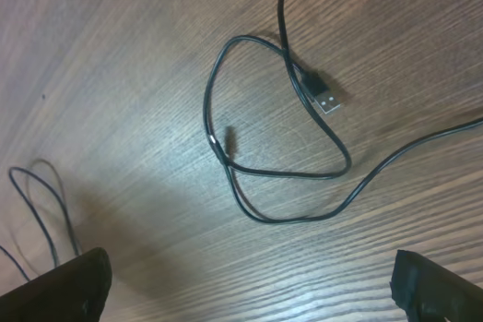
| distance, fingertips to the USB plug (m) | 0.13 |
